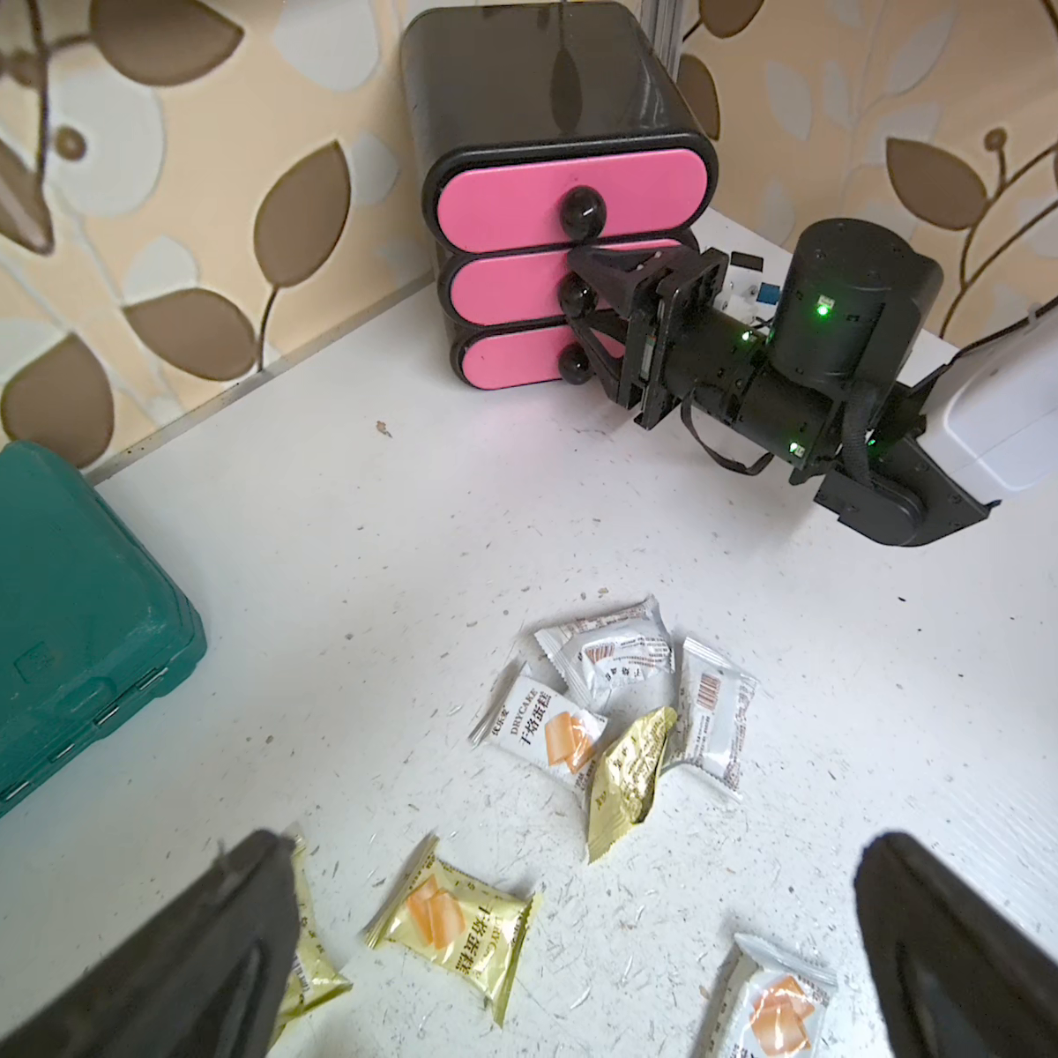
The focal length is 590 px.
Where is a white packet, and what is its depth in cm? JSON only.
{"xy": [717, 689], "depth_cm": 36.4}
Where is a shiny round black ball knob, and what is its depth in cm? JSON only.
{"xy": [581, 207], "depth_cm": 38.3}
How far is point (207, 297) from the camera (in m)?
0.458
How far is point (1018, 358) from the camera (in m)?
0.250
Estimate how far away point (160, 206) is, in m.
0.404
